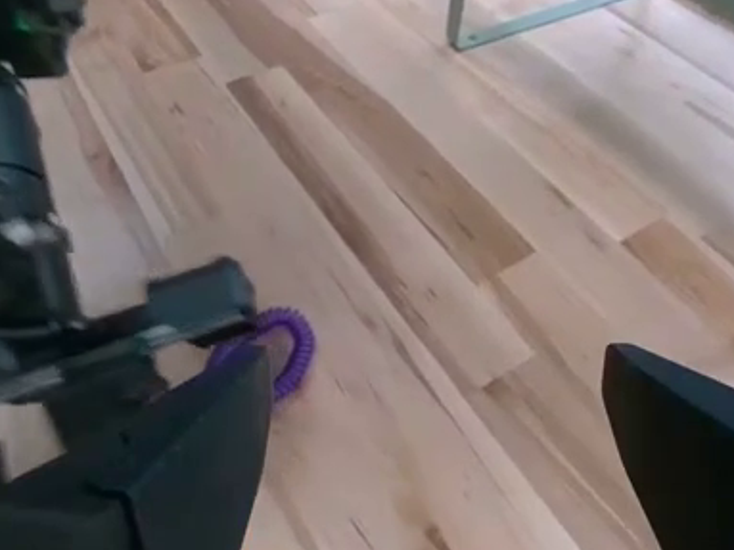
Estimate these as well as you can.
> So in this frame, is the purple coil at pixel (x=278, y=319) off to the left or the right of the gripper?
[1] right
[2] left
[2]
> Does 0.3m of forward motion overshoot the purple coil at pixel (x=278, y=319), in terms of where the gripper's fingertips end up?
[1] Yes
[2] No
[1]
